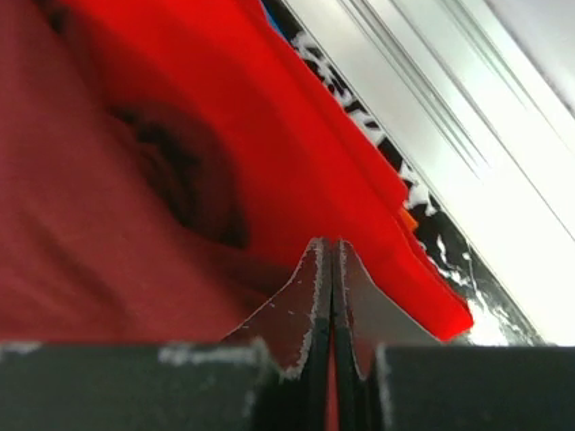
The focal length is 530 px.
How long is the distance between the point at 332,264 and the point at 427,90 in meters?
0.132

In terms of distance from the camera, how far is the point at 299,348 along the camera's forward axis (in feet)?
0.259

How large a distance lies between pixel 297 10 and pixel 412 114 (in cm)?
7.0

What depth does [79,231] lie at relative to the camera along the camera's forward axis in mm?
157

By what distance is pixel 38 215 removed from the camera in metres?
0.156

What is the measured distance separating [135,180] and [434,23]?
146mm

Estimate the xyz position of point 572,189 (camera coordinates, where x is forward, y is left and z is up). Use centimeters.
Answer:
(22.1, -12.5, 1.1)

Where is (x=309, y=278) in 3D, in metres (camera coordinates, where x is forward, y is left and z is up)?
(0.114, -0.005, -0.013)

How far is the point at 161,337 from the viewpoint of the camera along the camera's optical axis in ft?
0.528

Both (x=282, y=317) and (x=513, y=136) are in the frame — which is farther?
(x=513, y=136)

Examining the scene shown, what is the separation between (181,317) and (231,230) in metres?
0.035

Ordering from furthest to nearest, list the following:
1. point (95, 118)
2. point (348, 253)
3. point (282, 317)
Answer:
point (95, 118)
point (348, 253)
point (282, 317)

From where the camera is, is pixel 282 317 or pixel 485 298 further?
pixel 485 298

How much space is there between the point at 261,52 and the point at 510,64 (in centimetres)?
11.7

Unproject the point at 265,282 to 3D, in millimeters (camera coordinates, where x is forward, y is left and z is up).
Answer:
(161, 6, -20)

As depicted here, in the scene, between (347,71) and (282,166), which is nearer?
(282,166)

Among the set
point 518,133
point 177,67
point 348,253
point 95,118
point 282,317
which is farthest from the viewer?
point 518,133

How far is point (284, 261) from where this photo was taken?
185 millimetres

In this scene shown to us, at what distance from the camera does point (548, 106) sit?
0.722ft

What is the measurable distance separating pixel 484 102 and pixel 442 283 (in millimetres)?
89

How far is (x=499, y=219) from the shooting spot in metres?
0.230

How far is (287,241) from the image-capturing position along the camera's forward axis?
0.183 metres

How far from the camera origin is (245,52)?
17.1cm
